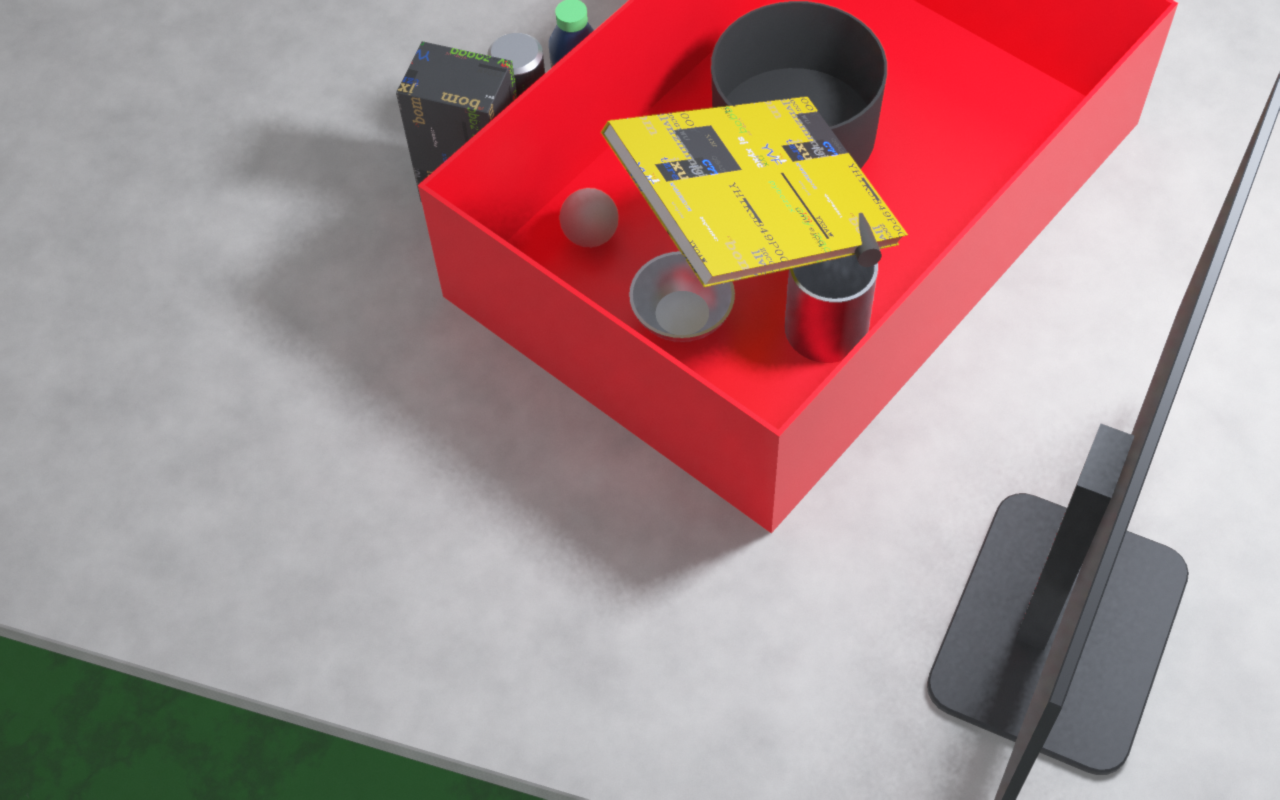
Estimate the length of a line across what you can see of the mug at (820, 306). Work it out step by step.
Actual size ≈ 7.7 cm
Opposite edges: (786, 304), (871, 311)
Size in the image = √((871 - 786)² + (311 - 304)²) = 85 px
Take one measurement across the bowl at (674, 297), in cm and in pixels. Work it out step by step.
Actual size ≈ 9.3 cm
Opposite edges: (635, 275), (721, 324)
Size in the image = √((721 - 635)² + (324 - 275)²) = 99 px
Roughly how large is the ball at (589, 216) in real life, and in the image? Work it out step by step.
Actual size ≈ 5.5 cm
Opposite edges: (589, 188), (589, 246)
Size in the image = 246 - 188 = 58 px
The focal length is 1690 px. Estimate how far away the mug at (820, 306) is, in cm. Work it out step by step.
Distance = focal length × actual size / size in the image = 1690 × 7.7 / 85 = 153.1 cm
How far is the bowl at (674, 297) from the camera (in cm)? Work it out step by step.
Distance = focal length × actual size / size in the image = 1690 × 9.3 / 99 = 158.8 cm
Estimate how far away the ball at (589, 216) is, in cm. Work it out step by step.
Distance = focal length × actual size / size in the image = 1690 × 5.5 / 58 = 160.3 cm
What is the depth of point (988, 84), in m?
1.742
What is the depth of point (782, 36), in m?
1.712
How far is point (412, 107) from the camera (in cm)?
156.0
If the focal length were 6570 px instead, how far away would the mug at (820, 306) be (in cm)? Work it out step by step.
Distance = focal length × actual size / size in the image = 6570 × 7.7 / 85 = 595.2 cm
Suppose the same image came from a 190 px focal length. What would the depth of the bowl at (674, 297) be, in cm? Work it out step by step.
Distance = focal length × actual size / size in the image = 190 × 9.3 / 99 = 17.8 cm
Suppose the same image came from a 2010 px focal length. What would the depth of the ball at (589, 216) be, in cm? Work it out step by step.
Distance = focal length × actual size / size in the image = 2010 × 5.5 / 58 = 190.6 cm
